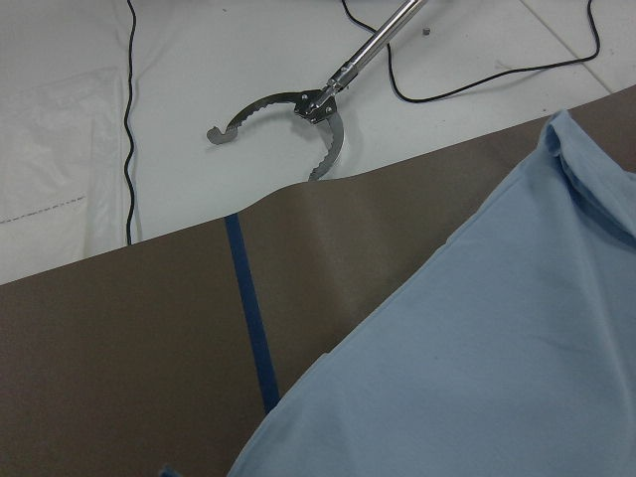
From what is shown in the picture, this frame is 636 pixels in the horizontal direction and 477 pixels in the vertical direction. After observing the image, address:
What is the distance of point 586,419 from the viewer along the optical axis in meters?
0.24

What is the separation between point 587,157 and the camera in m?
0.30

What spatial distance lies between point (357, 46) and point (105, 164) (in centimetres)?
34.3

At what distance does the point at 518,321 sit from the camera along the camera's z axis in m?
0.27

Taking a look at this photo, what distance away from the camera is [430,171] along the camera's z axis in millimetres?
338

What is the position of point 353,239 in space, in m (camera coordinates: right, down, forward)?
(0.024, -0.001, 0.315)

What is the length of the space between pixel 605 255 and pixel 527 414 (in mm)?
115

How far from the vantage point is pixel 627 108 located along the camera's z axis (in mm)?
347

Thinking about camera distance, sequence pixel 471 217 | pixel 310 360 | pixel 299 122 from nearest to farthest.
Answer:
pixel 310 360
pixel 471 217
pixel 299 122

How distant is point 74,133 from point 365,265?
0.45 m

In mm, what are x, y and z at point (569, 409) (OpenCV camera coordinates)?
(132, 89, 242)

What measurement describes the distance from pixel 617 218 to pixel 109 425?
0.33 metres

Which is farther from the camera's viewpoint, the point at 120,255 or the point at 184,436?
the point at 120,255

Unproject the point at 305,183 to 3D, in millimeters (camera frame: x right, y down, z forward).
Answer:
(-10, -43, 341)

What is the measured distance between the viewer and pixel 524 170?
0.32 metres

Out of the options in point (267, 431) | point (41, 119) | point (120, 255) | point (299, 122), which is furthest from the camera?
point (41, 119)

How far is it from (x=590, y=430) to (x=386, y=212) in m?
0.17

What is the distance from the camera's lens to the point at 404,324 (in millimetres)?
277

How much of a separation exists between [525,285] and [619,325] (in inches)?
2.11

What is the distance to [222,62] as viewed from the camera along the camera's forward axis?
61.0 centimetres

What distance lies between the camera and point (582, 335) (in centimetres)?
26.2

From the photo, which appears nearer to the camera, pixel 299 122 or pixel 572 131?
pixel 572 131
